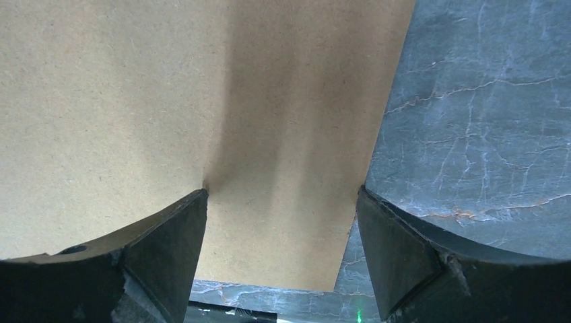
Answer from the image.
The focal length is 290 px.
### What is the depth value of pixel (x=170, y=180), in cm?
It's 15.1 centimeters away.

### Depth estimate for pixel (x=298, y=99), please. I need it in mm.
Somewhere near 125 millimeters.

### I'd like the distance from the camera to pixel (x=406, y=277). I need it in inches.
Estimated at 3.5 inches.

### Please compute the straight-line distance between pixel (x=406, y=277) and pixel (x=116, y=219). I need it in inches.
That's roughly 6.2 inches.

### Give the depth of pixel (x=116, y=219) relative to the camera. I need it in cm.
Around 16.8 centimeters.

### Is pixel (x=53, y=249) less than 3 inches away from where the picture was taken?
no

